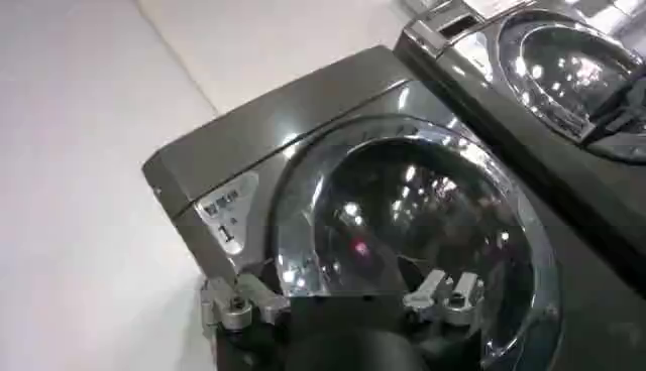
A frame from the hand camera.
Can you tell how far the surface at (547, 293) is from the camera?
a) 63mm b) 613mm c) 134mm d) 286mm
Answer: b)
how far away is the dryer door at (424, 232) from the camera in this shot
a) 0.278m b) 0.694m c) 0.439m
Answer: b)
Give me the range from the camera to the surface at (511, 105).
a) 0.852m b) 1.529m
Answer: a)
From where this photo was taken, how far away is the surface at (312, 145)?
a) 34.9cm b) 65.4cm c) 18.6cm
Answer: b)
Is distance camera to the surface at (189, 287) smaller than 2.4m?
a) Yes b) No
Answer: a)
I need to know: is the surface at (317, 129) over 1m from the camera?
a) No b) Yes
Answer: a)
